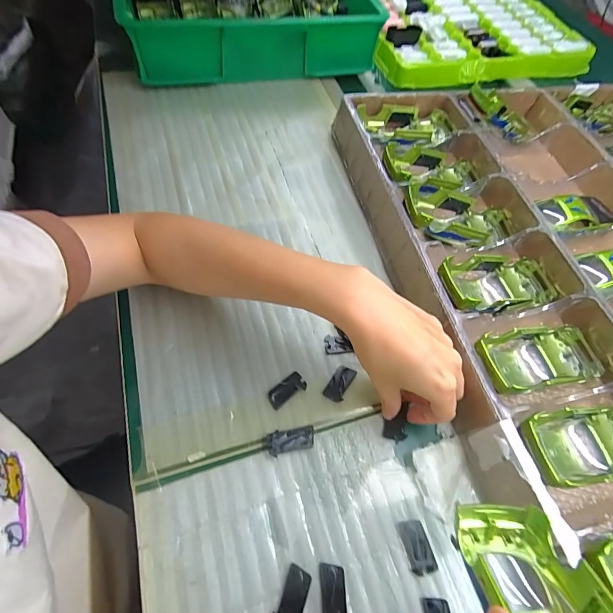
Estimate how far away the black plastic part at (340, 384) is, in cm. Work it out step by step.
Edges: (348, 367), (330, 400)
Real size ≈ 3.3 cm
Apparent size = √((348 − 330)² + (400 − 367)²) = 38 px
Focal length ≈ 360 px
Depth = focal length × real size ÷ apparent size = 360 × 3.3 ÷ 38 = 31.3 cm
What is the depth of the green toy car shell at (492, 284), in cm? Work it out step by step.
Edges: (442, 283), (558, 289)
Real size ≈ 11.6 cm
Apparent size = √((558 − 442)² + (289 − 283)²) = 116 px
Depth = focal length × real size ÷ apparent size = 360 × 11.6 ÷ 116 = 36.0 cm
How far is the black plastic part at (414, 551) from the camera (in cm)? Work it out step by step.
Edges: (407, 520), (426, 574)
Real size ≈ 4.1 cm
Apparent size = √((426 − 407)² + (574 − 520)²) = 57 px
Depth = focal length × real size ÷ apparent size = 360 × 4.1 ÷ 57 = 25.9 cm
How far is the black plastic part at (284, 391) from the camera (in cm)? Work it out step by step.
Edges: (269, 402), (303, 378)
Real size ≈ 3.5 cm
Apparent size = √((303 − 269)² + (402 − 378)²) = 42 px
Depth = focal length × real size ÷ apparent size = 360 × 3.5 ÷ 42 = 30.0 cm
